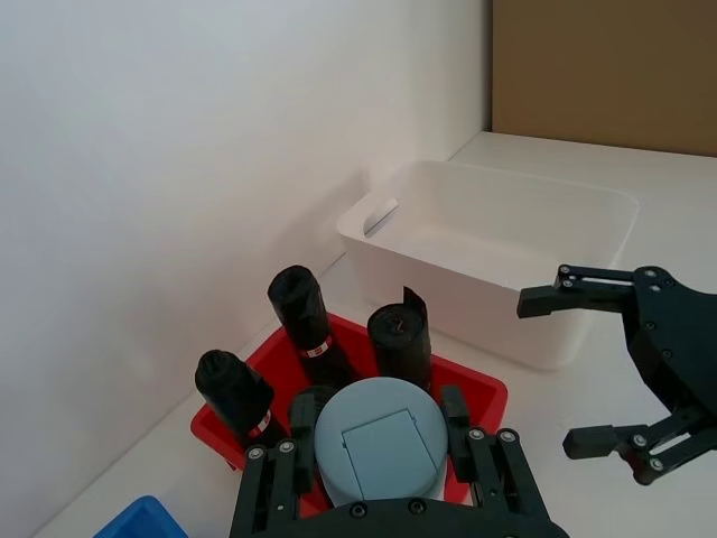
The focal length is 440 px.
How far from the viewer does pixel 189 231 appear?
467 millimetres

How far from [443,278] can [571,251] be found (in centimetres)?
21.8

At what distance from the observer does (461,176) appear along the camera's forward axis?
0.599 meters

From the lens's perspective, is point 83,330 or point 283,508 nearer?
point 283,508

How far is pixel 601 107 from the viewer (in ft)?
2.585

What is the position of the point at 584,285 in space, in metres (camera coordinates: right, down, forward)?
(0.120, 0.012, 0.237)

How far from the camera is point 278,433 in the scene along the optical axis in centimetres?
39.2

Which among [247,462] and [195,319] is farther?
[195,319]

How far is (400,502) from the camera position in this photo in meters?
0.137

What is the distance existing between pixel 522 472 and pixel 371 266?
385 millimetres

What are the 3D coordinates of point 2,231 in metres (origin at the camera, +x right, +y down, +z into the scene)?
(-0.277, -0.024, 0.338)

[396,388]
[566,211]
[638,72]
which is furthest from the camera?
[638,72]

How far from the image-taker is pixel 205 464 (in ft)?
1.488

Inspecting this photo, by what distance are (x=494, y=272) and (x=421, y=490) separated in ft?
1.537

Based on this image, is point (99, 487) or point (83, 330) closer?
point (83, 330)

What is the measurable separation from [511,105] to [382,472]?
87.5 centimetres

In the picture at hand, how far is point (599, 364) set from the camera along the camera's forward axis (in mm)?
461

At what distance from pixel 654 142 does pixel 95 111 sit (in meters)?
0.845

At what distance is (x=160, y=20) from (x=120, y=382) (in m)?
0.350

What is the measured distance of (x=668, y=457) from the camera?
176 mm

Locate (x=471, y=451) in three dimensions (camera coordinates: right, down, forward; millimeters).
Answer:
(39, 67, 156)

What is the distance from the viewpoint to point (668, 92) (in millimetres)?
716

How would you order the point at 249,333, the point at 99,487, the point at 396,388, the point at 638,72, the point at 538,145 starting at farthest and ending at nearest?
1. the point at 538,145
2. the point at 638,72
3. the point at 249,333
4. the point at 99,487
5. the point at 396,388
